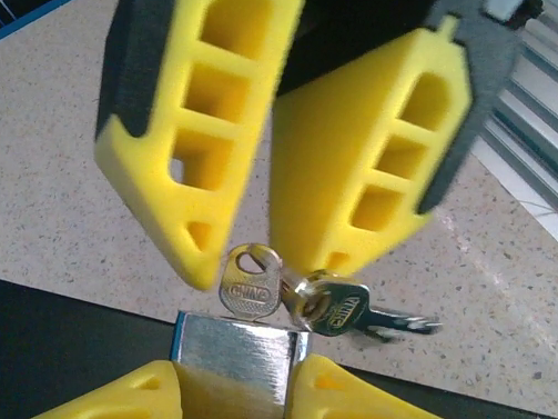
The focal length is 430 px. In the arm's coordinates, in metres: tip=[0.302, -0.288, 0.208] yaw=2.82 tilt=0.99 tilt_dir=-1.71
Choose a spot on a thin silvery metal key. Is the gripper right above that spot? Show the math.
Thin silvery metal key: at (251, 283)
Going straight down, the gripper lands at: (235, 390)
Gap right in the image ≈ 0.005 m
Gap up in the image ≈ 0.022 m
Image right, in the arm's axes = (cos(yaw), sin(yaw)) = (cos(2.82), sin(2.82)) = (-0.949, 0.316)
Image up, in the arm's axes = (-sin(yaw), cos(yaw)) = (-0.316, -0.949)
Move = gap right × image right + gap up × image up = 0.005 × (-0.949, 0.316) + 0.022 × (-0.316, -0.949) = (-0.012, -0.019) m
New position = tip + move = (0.302, -0.288) + (-0.012, -0.019) = (0.290, -0.307) m
Distance to move = √((-0.012)² + (-0.019)²) = 0.022 m
Lined up (within 0.02 m)? 0.022 ≥ 0.02, so no
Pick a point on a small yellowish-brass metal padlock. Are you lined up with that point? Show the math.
Small yellowish-brass metal padlock: at (232, 359)
Going straight down, the gripper lands at: (235, 390)
Gap right in the image ≈ 0.002 m
Gap up in the image ≈ 0.005 m
Image right, in the arm's axes = (cos(yaw), sin(yaw)) = (cos(2.82), sin(2.82)) = (-0.949, 0.316)
Image up, in the arm's axes = (-sin(yaw), cos(yaw)) = (-0.316, -0.949)
Move = gap right × image right + gap up × image up = 0.002 × (-0.949, 0.316) + 0.005 × (-0.316, -0.949) = (-0.003, -0.004) m
New position = tip + move = (0.302, -0.288) + (-0.003, -0.004) = (0.299, -0.292) m
Distance to move = √((-0.003)² + (-0.004)²) = 0.005 m
Lined up (within 0.02 m)? 0.005 < 0.02, so yes
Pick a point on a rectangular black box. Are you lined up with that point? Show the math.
Rectangular black box: at (20, 367)
Going straight down, the gripper lands at: (235, 390)
Gap right in the image ≈ -0.074 m
Gap up in the image ≈ 0.011 m
Image right, in the arm's axes = (cos(yaw), sin(yaw)) = (cos(2.82), sin(2.82)) = (-0.949, 0.316)
Image up, in the arm's axes = (-sin(yaw), cos(yaw)) = (-0.316, -0.949)
Move = gap right × image right + gap up × image up = -0.074 × (-0.949, 0.316) + 0.011 × (-0.316, -0.949) = (0.067, -0.034) m
New position = tip + move = (0.302, -0.288) + (0.067, -0.034) = (0.369, -0.322) m
Distance to move = √(0.067² + (-0.034)²) = 0.075 m
Lined up (within 0.02 m)? 0.075 ≥ 0.02, so no
